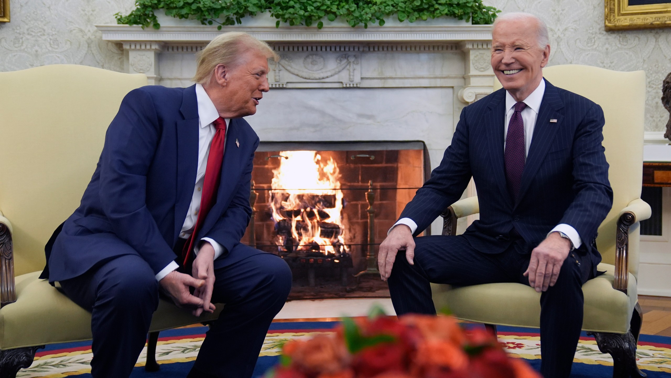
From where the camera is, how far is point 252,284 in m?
1.67

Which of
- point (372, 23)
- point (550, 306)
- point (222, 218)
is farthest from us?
point (372, 23)

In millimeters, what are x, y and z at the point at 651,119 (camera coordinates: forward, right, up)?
(3559, 2040, 447)

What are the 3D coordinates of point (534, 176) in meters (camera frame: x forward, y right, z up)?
(1.76, 0.64, 0.04)

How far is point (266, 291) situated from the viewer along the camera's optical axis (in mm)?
1673

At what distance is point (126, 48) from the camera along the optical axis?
3.32 m

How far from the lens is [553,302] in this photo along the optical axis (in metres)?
1.50

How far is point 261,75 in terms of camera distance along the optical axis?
1.84 meters

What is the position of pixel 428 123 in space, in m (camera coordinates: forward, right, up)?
(3.50, 0.59, 0.42)

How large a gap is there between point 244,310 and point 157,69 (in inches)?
86.5

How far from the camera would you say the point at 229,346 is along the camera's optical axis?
5.46 feet

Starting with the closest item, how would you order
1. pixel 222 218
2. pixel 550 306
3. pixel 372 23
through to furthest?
pixel 550 306
pixel 222 218
pixel 372 23

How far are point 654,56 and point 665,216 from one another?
1.02 metres

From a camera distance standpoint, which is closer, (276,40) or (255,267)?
(255,267)

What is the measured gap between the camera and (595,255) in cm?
171

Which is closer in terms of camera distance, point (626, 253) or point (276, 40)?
point (626, 253)

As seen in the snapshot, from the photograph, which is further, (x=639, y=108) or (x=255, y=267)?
(x=639, y=108)

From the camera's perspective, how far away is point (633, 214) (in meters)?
1.70

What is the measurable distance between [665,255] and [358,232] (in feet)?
6.27

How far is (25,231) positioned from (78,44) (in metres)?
1.97

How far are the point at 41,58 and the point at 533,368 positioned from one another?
3297mm

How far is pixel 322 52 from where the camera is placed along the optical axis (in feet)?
11.1

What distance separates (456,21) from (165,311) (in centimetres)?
250
